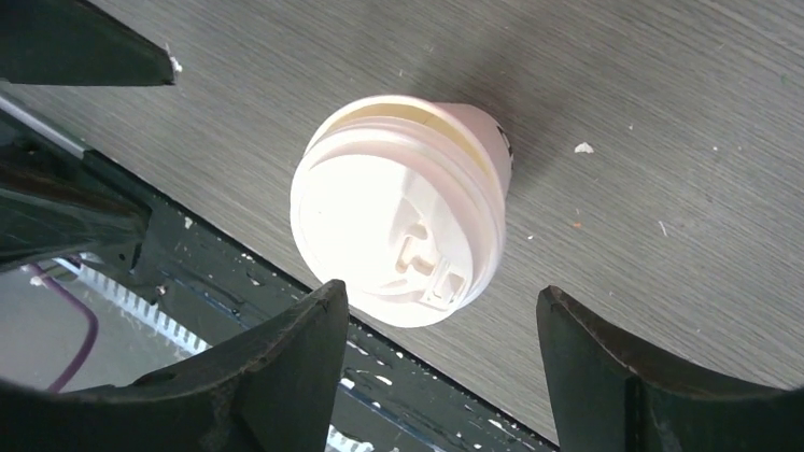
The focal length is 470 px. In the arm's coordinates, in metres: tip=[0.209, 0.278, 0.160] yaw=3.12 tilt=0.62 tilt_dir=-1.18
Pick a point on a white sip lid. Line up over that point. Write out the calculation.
White sip lid: pixel (391, 225)
Going straight down, the gripper lands at: (458, 266)
Offset right in the picture ≈ -0.025 m
Offset up in the picture ≈ 0.013 m
Picture right, in the arm's axes = (cos(yaw), sin(yaw)) = (cos(3.12), sin(3.12)) = (-1.000, 0.022)
Picture up, in the arm's axes = (-sin(yaw), cos(yaw)) = (-0.022, -1.000)
Move = offset right × picture right + offset up × picture up = -0.025 × (-1.000, 0.022) + 0.013 × (-0.022, -1.000) = (0.025, -0.014) m
Target = tip + move = (0.209, 0.278) + (0.025, -0.014) = (0.234, 0.264) m
Distance to move = √(0.025² + (-0.014)²) = 0.029 m
Lined up before the move (within 0.02 m)? 0.029 ≥ 0.02, so no
